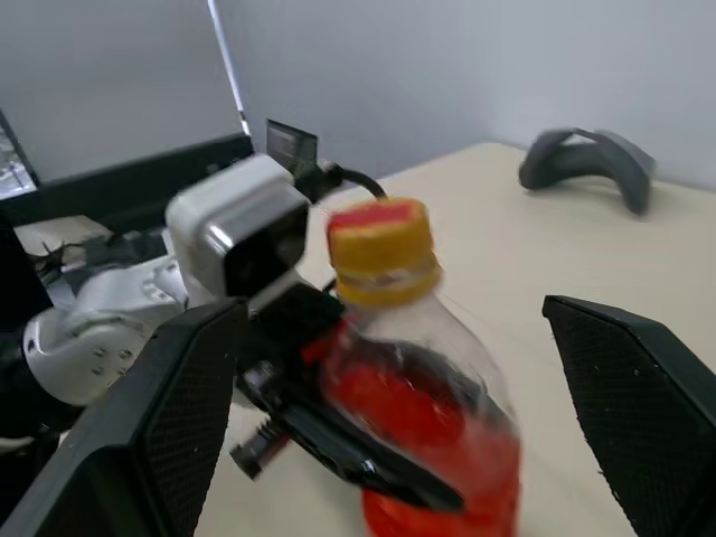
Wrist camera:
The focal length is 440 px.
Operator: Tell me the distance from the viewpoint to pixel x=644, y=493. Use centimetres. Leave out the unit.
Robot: 6.9
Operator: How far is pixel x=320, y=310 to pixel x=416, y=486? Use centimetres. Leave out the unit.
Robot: 8.2
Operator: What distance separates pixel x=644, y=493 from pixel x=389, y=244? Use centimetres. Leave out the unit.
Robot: 7.1
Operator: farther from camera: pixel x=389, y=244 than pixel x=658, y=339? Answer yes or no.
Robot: Yes
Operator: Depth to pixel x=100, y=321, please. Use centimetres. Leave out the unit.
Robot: 24.0
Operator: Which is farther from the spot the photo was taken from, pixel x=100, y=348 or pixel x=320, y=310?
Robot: pixel x=100, y=348
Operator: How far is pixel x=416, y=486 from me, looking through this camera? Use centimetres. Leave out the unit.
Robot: 13.1
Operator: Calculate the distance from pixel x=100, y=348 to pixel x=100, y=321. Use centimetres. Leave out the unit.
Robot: 1.6
